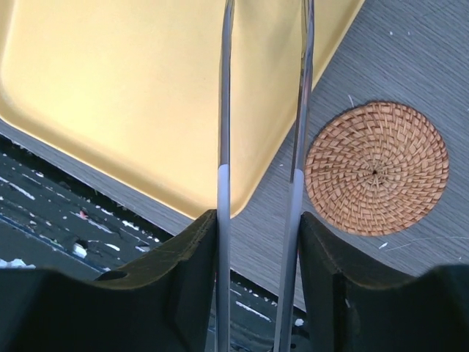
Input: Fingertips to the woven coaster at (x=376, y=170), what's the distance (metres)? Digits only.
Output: 0.129
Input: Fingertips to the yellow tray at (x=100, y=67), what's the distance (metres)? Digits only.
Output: 0.176
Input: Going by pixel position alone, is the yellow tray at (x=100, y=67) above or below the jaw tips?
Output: above
